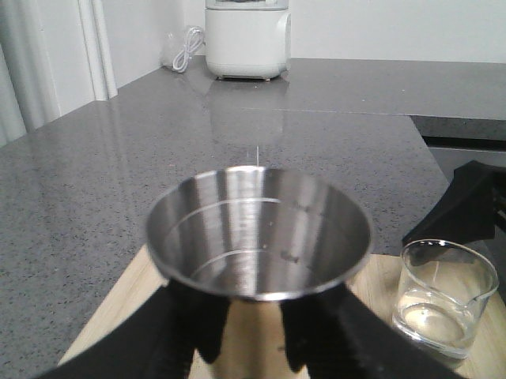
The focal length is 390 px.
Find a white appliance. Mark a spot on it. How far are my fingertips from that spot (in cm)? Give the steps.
Where the fingertips would meet: pixel (252, 284), depth ≈ 11.6 cm
White appliance: pixel (247, 31), depth ≈ 90.9 cm
Ahead = object depth − fingertip depth = 90.9 − 11.6 = 79.3 cm
Right of the fingertips ≈ -1.5 cm
Down from the fingertips ≈ -36.5 cm
Straight-line distance = √(ahead² + right² + down²) = √(79.3² + (-1.5)² + (-36.5)²) = 87.3 cm
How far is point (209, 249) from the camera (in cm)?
11.6
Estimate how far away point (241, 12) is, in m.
0.892
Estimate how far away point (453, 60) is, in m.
1.191
